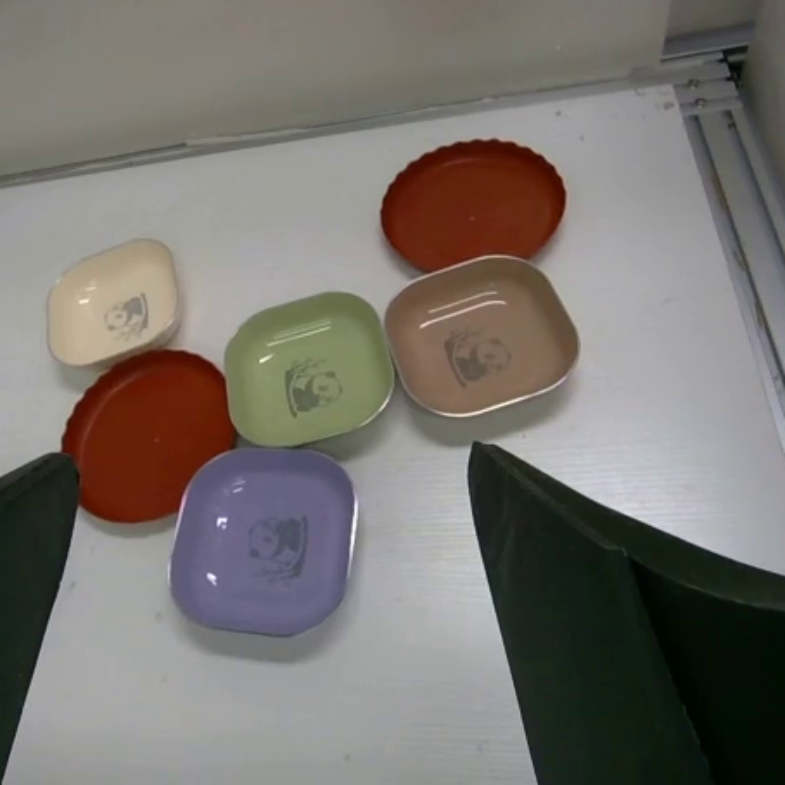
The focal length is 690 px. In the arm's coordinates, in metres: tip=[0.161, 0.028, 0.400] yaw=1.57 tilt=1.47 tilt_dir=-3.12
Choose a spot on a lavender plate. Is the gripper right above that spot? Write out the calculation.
Lavender plate: pixel (263, 543)
Where the gripper would land: (442, 707)
Error right in the image ≈ -0.126 m
Error up in the image ≈ 0.126 m
Image right, in the arm's axes = (cos(yaw), sin(yaw)) = (cos(1.57), sin(1.57)) = (0.001, 1.000)
Image up, in the arm's axes = (-sin(yaw), cos(yaw)) = (-1.000, 0.001)
Move = error right × image right + error up × image up = -0.126 × (0.001, 1.000) + 0.126 × (-1.000, 0.001) = (-0.126, -0.126) m
New position = tip + move = (0.161, 0.028) + (-0.126, -0.126) = (0.035, -0.098) m
Distance to move = √((-0.126)² + (-0.126)²) = 0.178 m
Lined up (within 0.02 m)? 0.178 ≥ 0.02, so no
